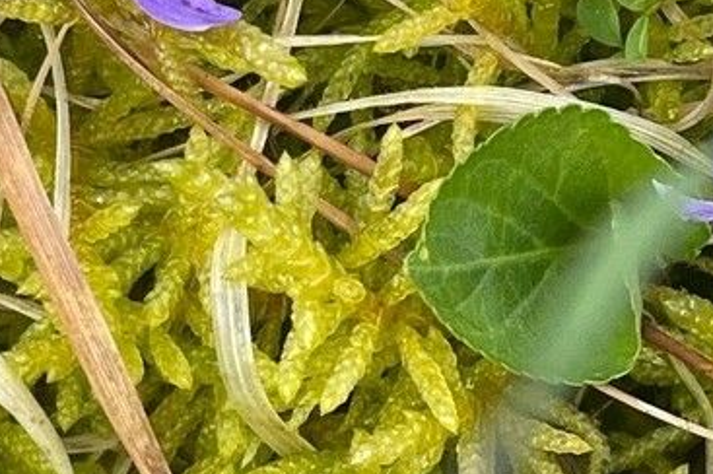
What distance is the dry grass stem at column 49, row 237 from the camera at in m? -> 0.154
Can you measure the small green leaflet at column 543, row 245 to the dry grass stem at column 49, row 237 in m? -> 0.033
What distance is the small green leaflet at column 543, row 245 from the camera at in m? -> 0.152
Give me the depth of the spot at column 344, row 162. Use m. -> 0.159
